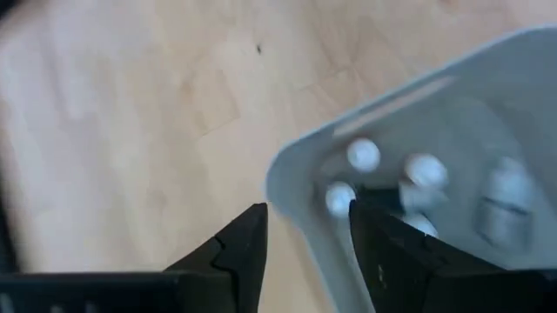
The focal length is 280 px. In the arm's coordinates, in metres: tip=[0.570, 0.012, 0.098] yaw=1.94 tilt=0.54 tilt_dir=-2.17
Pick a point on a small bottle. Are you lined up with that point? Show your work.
Small bottle: pixel (506, 218)
Going straight down, the gripper lands at: (331, 200)
Offset right in the picture ≈ 0.094 m
Offset up in the picture ≈ -0.011 m
Picture right, in the arm's axes = (cos(yaw), sin(yaw)) = (cos(1.94), sin(1.94)) = (-0.361, 0.933)
Picture up, in the arm's axes = (-sin(yaw), cos(yaw)) = (-0.933, -0.361)
Move = offset right · picture right + offset up · picture up = 0.094 · (-0.361, 0.933) + (-0.011) · (-0.933, -0.361) = (-0.024, 0.092) m
New position = tip + move = (0.570, 0.012) + (-0.024, 0.092) = (0.546, 0.104) m
Length of the move = √((-0.024)² + 0.092²) = 0.095 m
Lined up (within 0.02 m)? 0.095 ≥ 0.02, so no
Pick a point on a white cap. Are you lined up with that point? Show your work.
White cap: pixel (362, 151)
Going straight down, the gripper lands at: (331, 200)
Offset right in the picture ≈ 0.018 m
Offset up in the picture ≈ 0.029 m
Picture right, in the arm's axes = (cos(yaw), sin(yaw)) = (cos(1.94), sin(1.94)) = (-0.361, 0.933)
Picture up, in the arm's axes = (-sin(yaw), cos(yaw)) = (-0.933, -0.361)
Move = offset right · picture right + offset up · picture up = 0.018 · (-0.361, 0.933) + 0.029 · (-0.933, -0.361) = (-0.034, 0.006) m
New position = tip + move = (0.570, 0.012) + (-0.034, 0.006) = (0.536, 0.018) m
Length of the move = √((-0.034)² + 0.006²) = 0.035 m
Lined up (within 0.02 m)? 0.035 ≥ 0.02, so no
